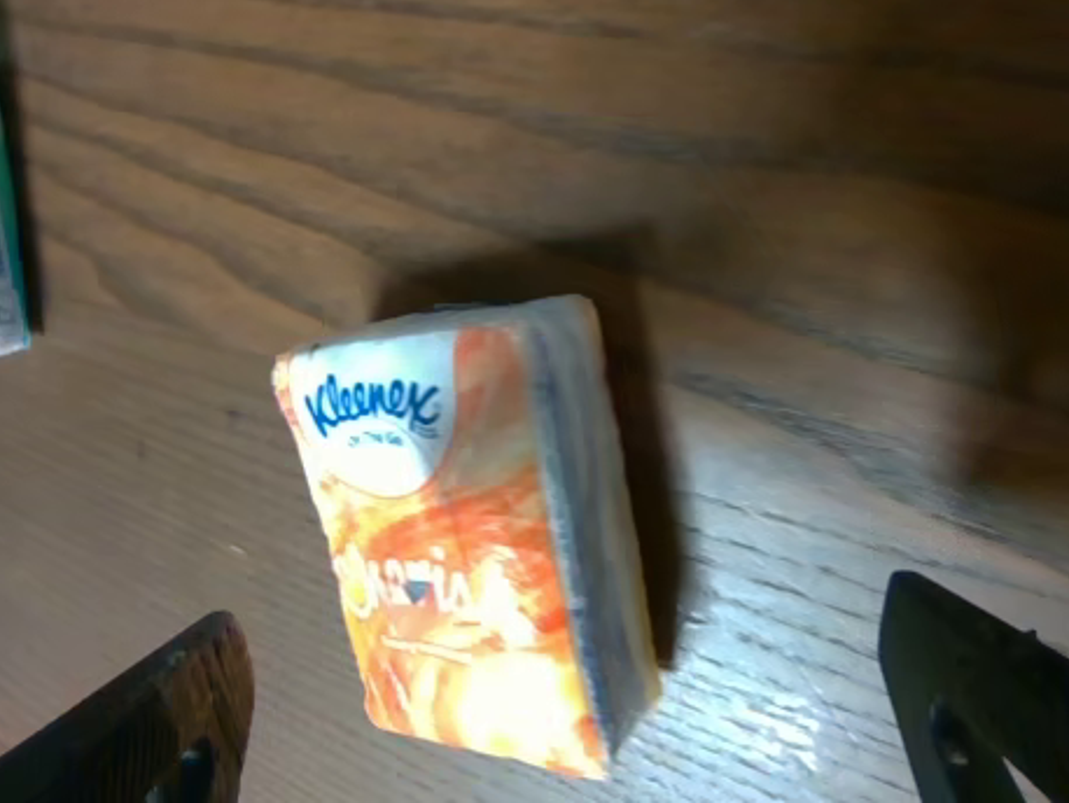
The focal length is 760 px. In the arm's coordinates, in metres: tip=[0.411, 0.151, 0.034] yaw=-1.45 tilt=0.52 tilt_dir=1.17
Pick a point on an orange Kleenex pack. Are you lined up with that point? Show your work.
Orange Kleenex pack: at (449, 409)
Where the gripper would land: (604, 587)
Error right in the image ≈ -0.021 m
Error up in the image ≈ 0.028 m
Image right, in the arm's axes = (cos(yaw), sin(yaw)) = (cos(-1.45), sin(-1.45)) = (0.121, -0.993)
Image up, in the arm's axes = (-sin(yaw), cos(yaw)) = (0.993, 0.121)
Move = error right * image right + error up * image up = -0.021 * (0.121, -0.993) + 0.028 * (0.993, 0.121) = (0.025, 0.024) m
Target = tip + move = (0.411, 0.151) + (0.025, 0.024) = (0.436, 0.175) m
Length of the move = sqrt(0.025^2 + 0.024^2) = 0.035 m
Lined up (within 0.02 m)? 0.035 >= 0.02, so no
